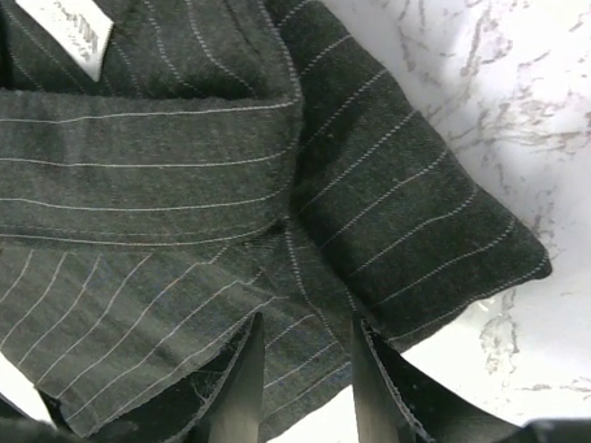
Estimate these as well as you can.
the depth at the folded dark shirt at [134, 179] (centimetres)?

~11.9cm.

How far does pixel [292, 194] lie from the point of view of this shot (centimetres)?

~13.3cm.

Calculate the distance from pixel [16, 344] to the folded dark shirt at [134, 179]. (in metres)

~0.154m.

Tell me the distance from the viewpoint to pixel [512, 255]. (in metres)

~0.120m.

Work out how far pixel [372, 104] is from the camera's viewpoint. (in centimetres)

~11.7cm.

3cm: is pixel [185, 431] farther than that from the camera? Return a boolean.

True

